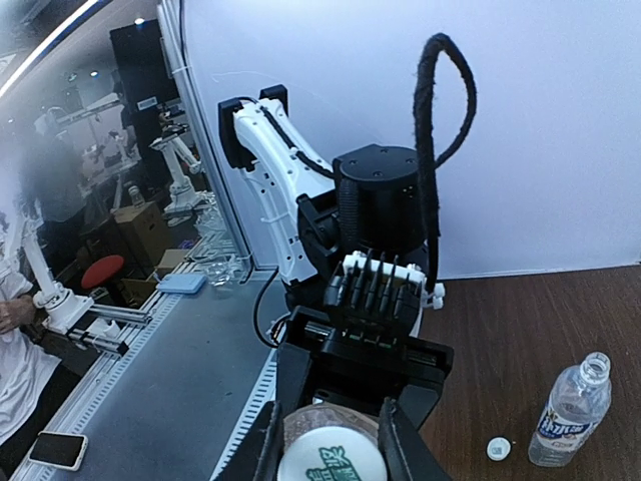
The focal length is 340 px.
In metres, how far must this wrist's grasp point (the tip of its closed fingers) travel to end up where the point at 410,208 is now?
0.148

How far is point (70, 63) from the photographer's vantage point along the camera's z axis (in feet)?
8.832

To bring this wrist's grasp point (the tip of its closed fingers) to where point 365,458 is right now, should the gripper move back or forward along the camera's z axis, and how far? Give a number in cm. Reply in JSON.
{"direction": "back", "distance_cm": 1.7}

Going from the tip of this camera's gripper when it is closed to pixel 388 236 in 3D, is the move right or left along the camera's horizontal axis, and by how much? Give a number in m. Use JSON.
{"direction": "right", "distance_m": 0.039}

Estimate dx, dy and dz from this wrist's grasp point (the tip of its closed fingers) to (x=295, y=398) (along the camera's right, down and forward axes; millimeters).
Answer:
(-17, 29, 71)

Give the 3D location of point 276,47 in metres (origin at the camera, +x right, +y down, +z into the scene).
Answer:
(-0.090, -0.352, 0.558)

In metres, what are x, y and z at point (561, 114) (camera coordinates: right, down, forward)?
(0.434, -0.228, 0.494)

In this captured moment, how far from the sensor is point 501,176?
1.931 ft

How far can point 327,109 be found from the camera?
603mm

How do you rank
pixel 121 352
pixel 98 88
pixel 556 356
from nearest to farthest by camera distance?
pixel 556 356, pixel 121 352, pixel 98 88

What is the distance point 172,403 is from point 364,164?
0.567 meters

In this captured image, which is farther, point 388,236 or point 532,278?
point 532,278

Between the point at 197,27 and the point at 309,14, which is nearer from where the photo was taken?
the point at 309,14

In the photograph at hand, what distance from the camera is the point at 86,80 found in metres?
2.800

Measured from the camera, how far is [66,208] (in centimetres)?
232.5

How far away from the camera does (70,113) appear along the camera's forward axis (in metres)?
2.620

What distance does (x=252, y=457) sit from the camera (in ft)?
0.208

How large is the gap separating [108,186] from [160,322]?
290.2 cm

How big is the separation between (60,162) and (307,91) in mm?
3011

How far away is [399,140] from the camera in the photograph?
603 millimetres

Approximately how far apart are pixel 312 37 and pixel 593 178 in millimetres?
613

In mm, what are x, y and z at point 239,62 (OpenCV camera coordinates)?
(-166, -340, 586)

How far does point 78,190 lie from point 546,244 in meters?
3.353

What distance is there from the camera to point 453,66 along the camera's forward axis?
1.671 feet

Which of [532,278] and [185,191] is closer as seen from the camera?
[532,278]

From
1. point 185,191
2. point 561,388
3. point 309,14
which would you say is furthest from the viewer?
point 185,191

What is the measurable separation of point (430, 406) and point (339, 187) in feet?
0.483
